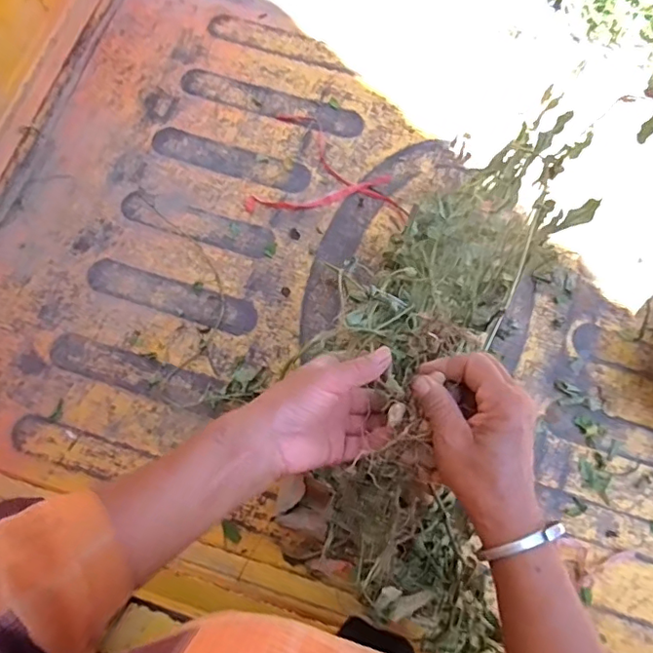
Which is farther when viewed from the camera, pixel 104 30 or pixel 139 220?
pixel 104 30

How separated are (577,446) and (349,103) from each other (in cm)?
65.5

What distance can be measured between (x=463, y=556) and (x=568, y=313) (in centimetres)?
50.5

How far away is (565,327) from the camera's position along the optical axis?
2.666 feet

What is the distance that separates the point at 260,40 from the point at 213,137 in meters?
0.213

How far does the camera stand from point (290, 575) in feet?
2.268

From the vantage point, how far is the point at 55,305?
810 millimetres

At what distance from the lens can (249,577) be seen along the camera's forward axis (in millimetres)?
669

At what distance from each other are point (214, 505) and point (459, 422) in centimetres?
16.8

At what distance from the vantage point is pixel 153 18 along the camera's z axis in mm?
973

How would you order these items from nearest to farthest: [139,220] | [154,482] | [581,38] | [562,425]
[154,482]
[562,425]
[139,220]
[581,38]

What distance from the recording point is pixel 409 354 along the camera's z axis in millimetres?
432

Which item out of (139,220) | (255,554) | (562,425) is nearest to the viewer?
(255,554)

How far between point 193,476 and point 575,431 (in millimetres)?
609

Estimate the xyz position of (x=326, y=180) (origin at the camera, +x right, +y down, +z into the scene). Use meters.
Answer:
(0.001, -0.236, 0.880)

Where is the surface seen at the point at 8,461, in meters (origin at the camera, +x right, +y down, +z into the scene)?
(-0.441, 0.187, 0.754)

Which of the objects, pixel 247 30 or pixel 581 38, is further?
pixel 581 38

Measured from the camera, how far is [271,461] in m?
0.370

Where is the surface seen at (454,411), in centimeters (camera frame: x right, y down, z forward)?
(8.5, 5.6, 35.9)

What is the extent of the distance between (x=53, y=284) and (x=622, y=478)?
34.13 inches

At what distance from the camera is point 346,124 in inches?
35.90

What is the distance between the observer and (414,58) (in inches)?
65.35

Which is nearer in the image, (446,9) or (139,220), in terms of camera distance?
(139,220)
